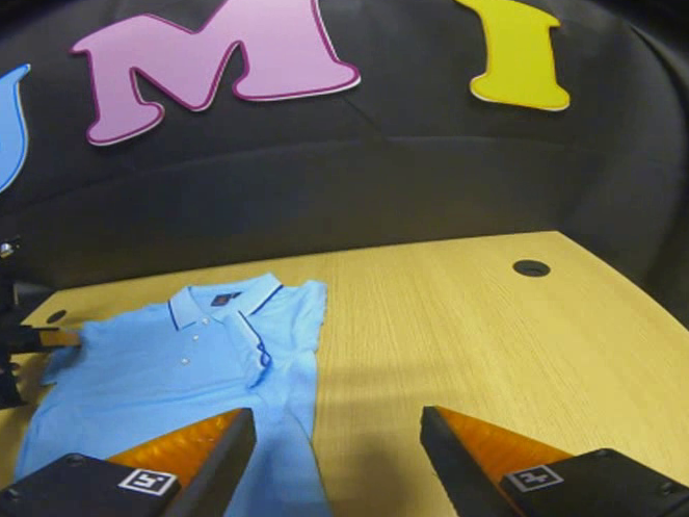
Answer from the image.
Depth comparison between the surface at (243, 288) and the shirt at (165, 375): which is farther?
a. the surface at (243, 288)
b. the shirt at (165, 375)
a. the surface at (243, 288)
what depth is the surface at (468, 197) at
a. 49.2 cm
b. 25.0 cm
a. 49.2 cm
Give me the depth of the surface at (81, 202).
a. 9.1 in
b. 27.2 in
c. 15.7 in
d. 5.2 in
c. 15.7 in
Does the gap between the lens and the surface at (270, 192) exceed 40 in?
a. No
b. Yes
a. No
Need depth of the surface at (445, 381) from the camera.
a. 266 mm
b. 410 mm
a. 266 mm
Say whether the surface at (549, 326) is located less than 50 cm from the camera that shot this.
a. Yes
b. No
a. Yes
